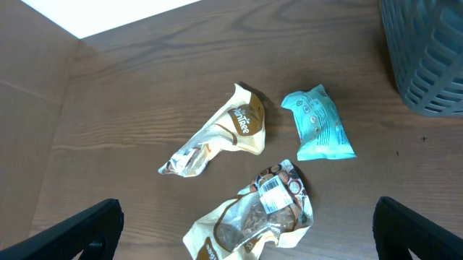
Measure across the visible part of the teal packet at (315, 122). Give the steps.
True size ≈ 10.2 cm
Edges: (306, 92), (327, 158)
Size in the image = √((327 − 306)² + (158 − 92)²) = 69 px
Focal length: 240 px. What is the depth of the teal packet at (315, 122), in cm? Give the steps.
Depth = focal length × true size ÷ size in the image = 240 × 10.2 ÷ 69 = 35.5 cm
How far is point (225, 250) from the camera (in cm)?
32.6
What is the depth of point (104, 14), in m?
0.613
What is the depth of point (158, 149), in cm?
48.1
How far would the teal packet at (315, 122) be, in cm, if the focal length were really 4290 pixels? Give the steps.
Depth = focal length × true size ÷ size in the image = 4290 × 10.2 ÷ 69 = 634.2 cm
